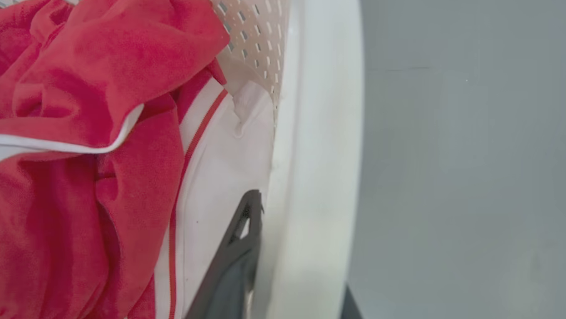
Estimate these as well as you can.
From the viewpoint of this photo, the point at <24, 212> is 5.3 inches away.
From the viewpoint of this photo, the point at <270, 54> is 7.1 inches away.
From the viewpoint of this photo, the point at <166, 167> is 6.6 inches away.
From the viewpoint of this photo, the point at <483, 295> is 8.4 inches away.
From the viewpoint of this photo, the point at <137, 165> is 6.3 inches away.
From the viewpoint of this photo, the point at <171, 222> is 7.3 inches away.
